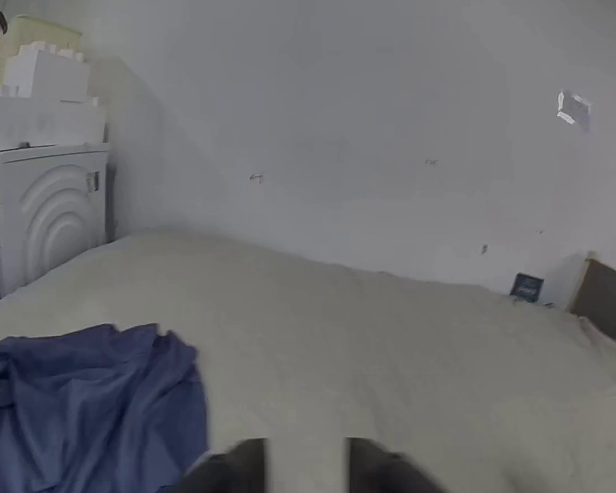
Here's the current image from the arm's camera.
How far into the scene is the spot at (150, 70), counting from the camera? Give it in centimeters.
about 109.7 cm
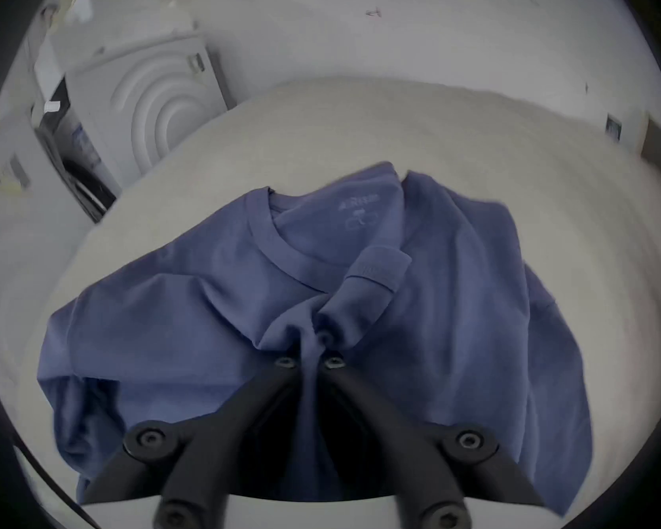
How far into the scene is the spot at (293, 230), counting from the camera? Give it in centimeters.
about 15.9 cm
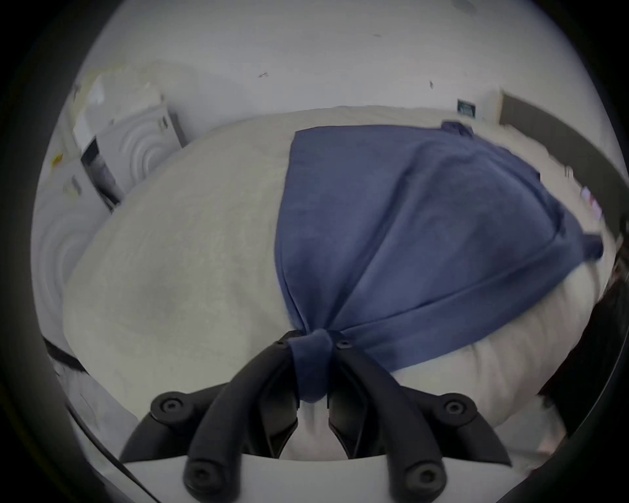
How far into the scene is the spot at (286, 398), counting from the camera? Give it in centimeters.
about 6.8 cm
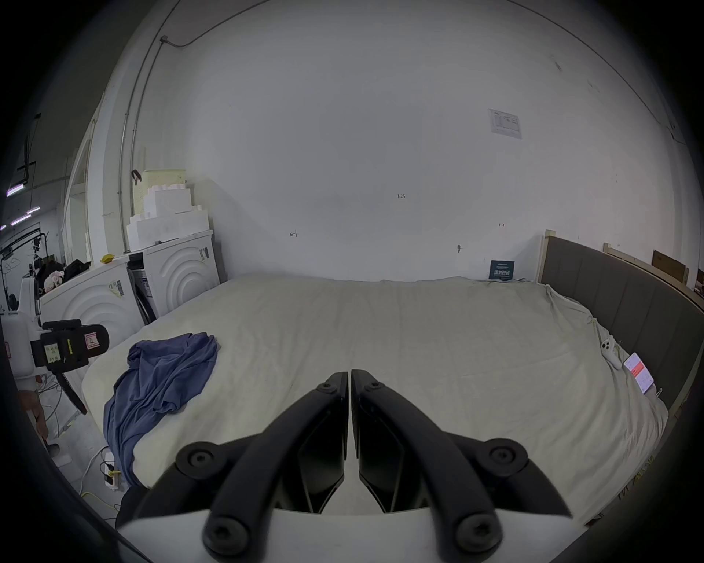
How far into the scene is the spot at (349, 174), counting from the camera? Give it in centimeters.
about 106.5 cm
